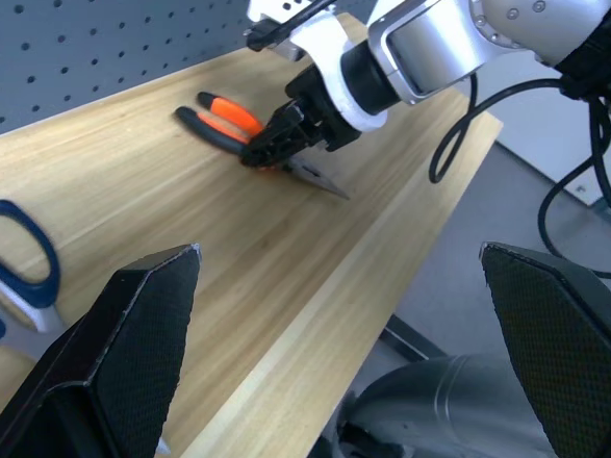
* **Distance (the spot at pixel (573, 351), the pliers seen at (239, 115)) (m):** 0.342
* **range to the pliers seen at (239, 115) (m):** 0.370
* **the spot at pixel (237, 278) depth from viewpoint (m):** 0.292
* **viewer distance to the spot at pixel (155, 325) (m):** 0.076
